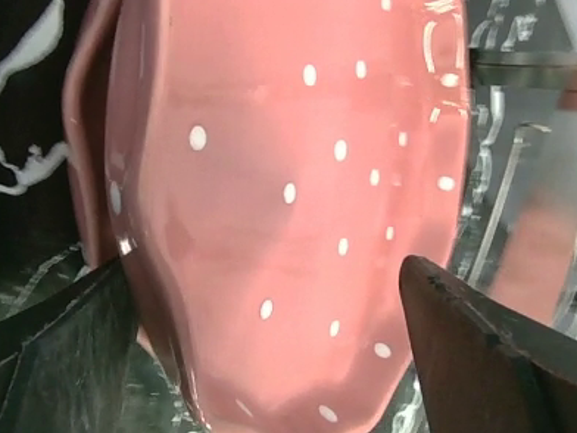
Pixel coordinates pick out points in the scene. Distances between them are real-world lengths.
- dist the point at x=315, y=386 to the point at x=231, y=404? Reply in plain English.
- Taking depth into account, the point at x=315, y=386 and the point at x=231, y=404 are 4.5 cm apart.
- What is the depth value of the point at x=315, y=386? Reply in plain English.
- In this image, the depth of the point at x=315, y=386 is roughly 20.5 cm.
- Is the point at x=56, y=130 farther from the camera than the point at x=3, y=351, or is it the other way around? Reply in plain English.
- Between the point at x=56, y=130 and the point at x=3, y=351, the greater distance from the camera belongs to the point at x=56, y=130.
- Please identify which of the point at x=231, y=404 and the point at x=177, y=258 is nearest the camera. Reply in plain English.
- Between the point at x=231, y=404 and the point at x=177, y=258, the lens is nearest to the point at x=177, y=258.
